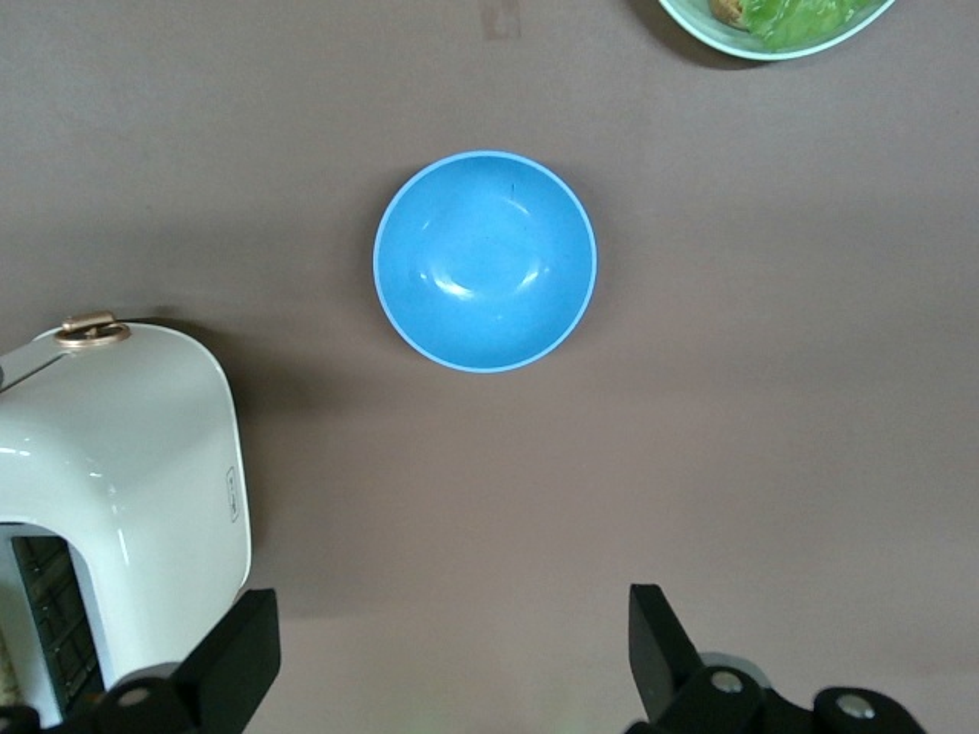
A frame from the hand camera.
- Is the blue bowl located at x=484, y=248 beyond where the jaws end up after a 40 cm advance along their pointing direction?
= No.
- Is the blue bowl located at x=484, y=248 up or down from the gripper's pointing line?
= Up.
